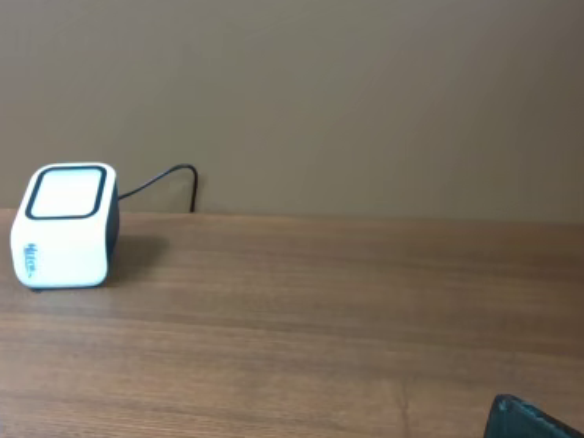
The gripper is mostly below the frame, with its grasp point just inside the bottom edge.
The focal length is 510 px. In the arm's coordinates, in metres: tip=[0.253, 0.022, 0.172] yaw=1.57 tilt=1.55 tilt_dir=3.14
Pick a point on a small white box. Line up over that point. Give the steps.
Small white box: at (65, 229)
Where the gripper would land: below the image
Gap right in the image: about -0.164 m
Gap up in the image: about 0.354 m
Image right, in the arm's axes = (cos(yaw), sin(yaw)) = (cos(1.57), sin(1.57)) = (0.001, 1.000)
Image up, in the arm's axes = (-sin(yaw), cos(yaw)) = (-1.000, 0.001)
Move = gap right * image right + gap up * image up = -0.164 * (0.001, 1.000) + 0.354 * (-1.000, 0.001) = (-0.354, -0.164) m
Goal = tip + move = (0.253, 0.022) + (-0.354, -0.164) = (-0.101, -0.142) m
Distance to move = sqrt((-0.354)^2 + (-0.164)^2) = 0.390 m
Already lined up (within 0.02 m)? 0.390 >= 0.02, so no
